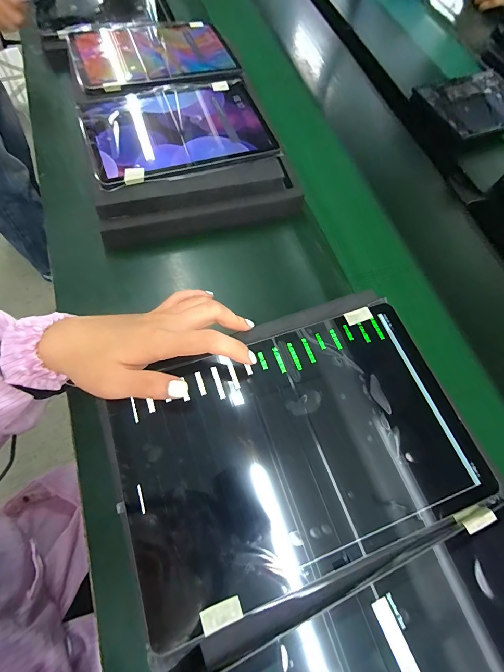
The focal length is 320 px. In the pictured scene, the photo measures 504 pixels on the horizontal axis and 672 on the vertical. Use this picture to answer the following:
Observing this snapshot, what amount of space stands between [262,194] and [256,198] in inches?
0.41

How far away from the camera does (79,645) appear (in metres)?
0.32

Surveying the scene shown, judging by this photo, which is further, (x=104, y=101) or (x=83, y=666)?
(x=104, y=101)

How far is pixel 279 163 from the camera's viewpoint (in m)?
0.46

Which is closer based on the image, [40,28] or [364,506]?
[364,506]

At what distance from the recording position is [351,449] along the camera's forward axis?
236mm

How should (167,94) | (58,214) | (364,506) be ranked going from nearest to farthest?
1. (364,506)
2. (58,214)
3. (167,94)

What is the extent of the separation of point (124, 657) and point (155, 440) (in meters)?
0.22

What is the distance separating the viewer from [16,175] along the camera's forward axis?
2.715 ft

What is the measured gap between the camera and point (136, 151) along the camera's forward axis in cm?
42.7

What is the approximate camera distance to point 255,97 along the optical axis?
1.656ft

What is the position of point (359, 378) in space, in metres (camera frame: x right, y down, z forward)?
(0.087, 0.035, 0.257)

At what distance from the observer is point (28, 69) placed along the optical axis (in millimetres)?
579

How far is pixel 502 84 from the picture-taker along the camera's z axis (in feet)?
2.27

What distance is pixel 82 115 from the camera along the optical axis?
450 millimetres

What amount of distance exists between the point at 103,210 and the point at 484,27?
1.21 m

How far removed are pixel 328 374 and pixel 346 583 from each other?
139 mm

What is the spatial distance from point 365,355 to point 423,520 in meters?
0.12

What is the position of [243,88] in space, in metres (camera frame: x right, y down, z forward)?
(-0.014, -0.394, 0.503)

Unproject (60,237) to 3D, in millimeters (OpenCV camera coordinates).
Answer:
(-265, -135, 436)

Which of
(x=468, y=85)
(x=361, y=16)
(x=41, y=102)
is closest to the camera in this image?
(x=41, y=102)

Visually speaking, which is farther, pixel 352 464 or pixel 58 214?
pixel 58 214

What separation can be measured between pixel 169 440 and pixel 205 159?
1.248 feet
